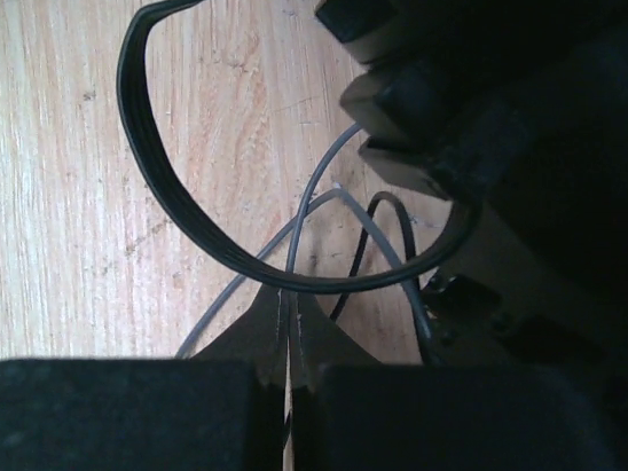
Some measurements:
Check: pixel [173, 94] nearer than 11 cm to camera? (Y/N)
N.
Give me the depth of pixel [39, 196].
16.9 cm.
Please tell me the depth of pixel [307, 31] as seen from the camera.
17.5 cm.
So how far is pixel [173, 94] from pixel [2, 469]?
16.4 cm.
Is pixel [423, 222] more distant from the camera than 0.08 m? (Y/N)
Y.
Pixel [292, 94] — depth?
17.3 cm.
